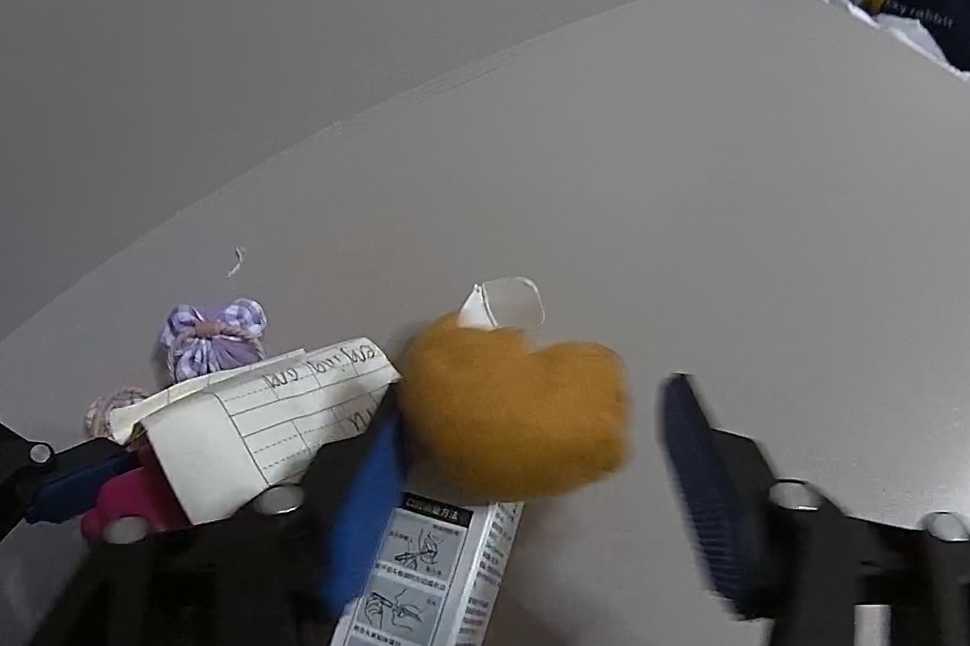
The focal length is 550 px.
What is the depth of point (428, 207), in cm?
21.2
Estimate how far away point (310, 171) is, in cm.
23.2
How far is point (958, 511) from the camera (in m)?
0.118
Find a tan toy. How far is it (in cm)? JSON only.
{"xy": [515, 421], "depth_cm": 9.7}
